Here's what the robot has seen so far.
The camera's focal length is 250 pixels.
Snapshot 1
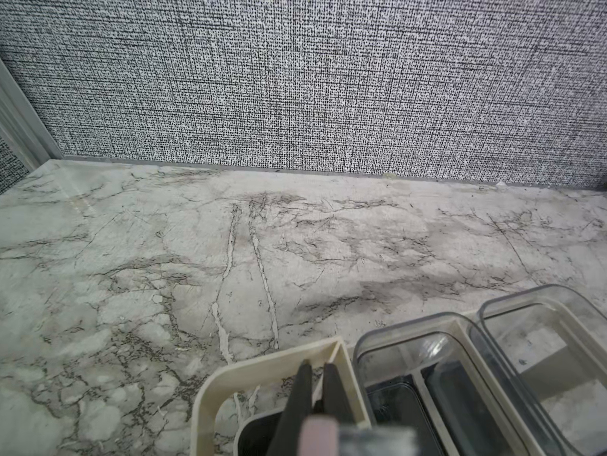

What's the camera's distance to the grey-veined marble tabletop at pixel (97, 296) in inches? 10.5 inches
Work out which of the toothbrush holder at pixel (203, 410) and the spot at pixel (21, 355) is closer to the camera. the toothbrush holder at pixel (203, 410)
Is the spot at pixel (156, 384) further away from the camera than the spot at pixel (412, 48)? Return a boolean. false
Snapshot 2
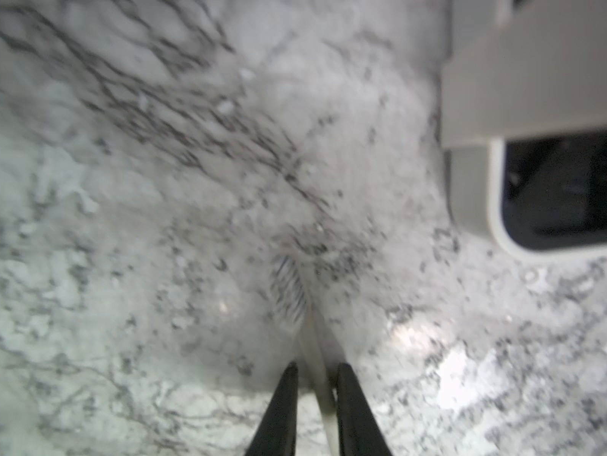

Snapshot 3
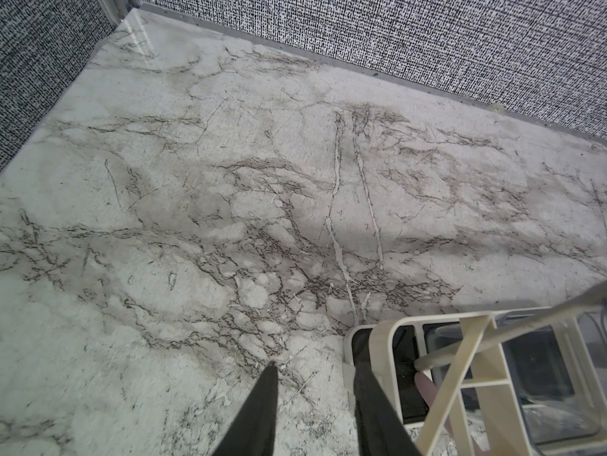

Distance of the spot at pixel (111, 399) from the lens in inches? 8.3 inches
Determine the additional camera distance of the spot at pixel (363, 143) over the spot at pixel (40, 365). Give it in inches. 4.6 inches
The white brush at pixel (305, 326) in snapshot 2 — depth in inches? 3.1 inches
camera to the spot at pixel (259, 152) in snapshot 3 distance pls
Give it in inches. 12.4 inches
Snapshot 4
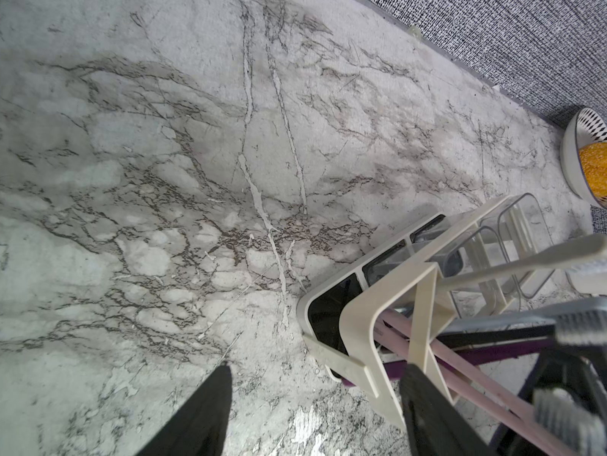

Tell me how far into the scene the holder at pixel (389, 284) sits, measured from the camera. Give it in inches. 6.6 inches
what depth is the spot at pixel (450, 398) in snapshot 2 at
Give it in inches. 3.2 inches
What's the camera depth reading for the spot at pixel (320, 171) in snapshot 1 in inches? 18.4 inches
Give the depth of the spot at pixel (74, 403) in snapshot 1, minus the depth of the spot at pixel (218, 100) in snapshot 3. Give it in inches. -5.3 inches
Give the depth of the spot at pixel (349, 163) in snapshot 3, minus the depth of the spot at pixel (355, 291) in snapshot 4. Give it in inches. 3.0 inches
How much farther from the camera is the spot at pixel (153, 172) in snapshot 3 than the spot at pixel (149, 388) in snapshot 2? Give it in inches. 8.0 inches
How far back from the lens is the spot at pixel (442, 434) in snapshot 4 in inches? 2.4 inches
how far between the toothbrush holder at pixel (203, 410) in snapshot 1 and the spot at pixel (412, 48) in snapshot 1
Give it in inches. 17.4 inches
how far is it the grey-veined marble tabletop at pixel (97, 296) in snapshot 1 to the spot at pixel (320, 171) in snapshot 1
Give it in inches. 14.0 inches
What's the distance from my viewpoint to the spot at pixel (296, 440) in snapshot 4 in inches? 8.7 inches
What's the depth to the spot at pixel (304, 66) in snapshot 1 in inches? 15.0 inches
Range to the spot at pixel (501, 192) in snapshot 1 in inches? 15.9 inches
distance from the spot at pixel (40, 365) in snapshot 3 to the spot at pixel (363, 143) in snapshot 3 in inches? 15.0 inches
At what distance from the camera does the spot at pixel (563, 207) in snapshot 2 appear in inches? 2.3 inches
